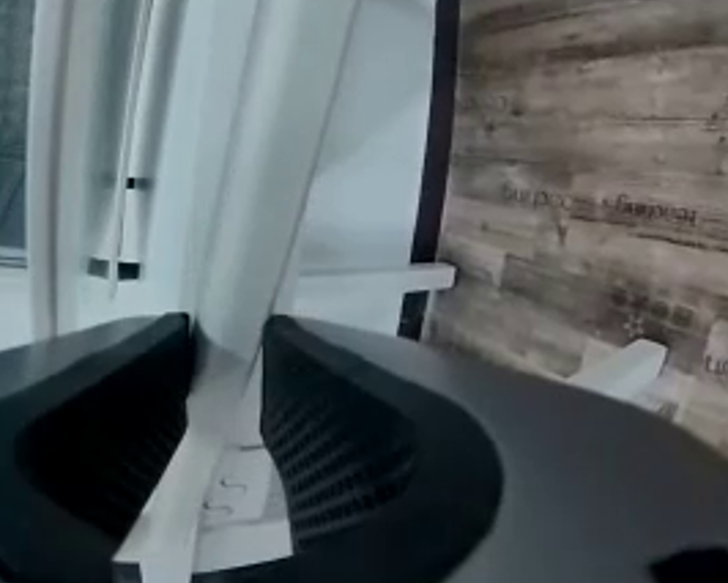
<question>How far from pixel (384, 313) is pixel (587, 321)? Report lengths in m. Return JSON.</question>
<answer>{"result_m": 0.431}</answer>
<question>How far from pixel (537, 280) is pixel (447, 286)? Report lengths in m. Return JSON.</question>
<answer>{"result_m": 0.228}</answer>
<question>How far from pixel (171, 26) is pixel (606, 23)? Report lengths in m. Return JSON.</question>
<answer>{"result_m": 0.796}</answer>
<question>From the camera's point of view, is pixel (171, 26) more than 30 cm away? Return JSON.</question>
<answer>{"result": false}</answer>
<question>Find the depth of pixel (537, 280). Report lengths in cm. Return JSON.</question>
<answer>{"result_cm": 89.1}</answer>
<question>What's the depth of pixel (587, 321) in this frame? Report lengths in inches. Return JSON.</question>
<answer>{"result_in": 32.2}</answer>
